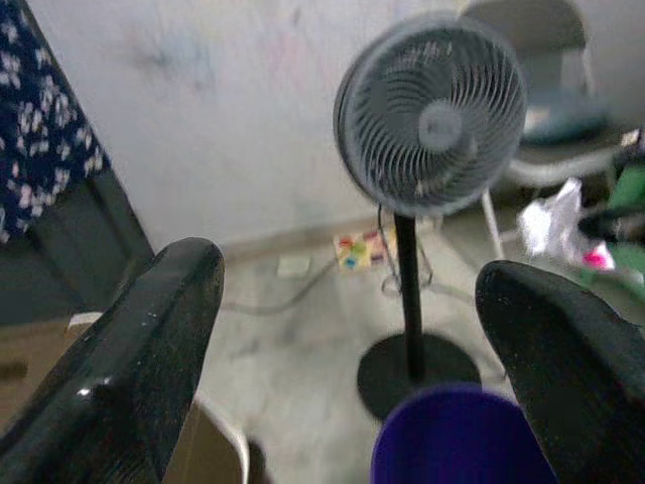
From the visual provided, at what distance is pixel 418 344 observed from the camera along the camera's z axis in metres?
0.861

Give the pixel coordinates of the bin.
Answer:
[463, 440]

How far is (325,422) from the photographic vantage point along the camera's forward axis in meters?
0.895

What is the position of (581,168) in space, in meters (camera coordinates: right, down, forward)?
(0.579, -0.164, 0.916)

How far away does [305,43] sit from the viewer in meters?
1.115

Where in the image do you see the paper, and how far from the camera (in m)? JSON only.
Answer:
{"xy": [549, 217], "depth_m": 0.350}

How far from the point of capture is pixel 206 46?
108.8 cm

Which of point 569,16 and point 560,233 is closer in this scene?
point 560,233

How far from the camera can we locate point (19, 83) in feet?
2.719

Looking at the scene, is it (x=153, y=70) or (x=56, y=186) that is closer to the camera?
(x=56, y=186)

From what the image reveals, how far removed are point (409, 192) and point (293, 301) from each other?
726mm

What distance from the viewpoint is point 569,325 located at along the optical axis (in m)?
0.068

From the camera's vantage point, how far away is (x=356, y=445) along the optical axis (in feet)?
2.790

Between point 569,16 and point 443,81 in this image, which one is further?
point 569,16

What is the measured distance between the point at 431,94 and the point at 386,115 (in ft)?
0.204

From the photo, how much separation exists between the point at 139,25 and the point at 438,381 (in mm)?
1139

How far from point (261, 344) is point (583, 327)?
3.551 feet

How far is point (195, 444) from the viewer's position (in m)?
0.308

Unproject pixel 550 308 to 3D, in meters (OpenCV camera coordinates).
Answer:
(0.041, 0.012, 0.074)
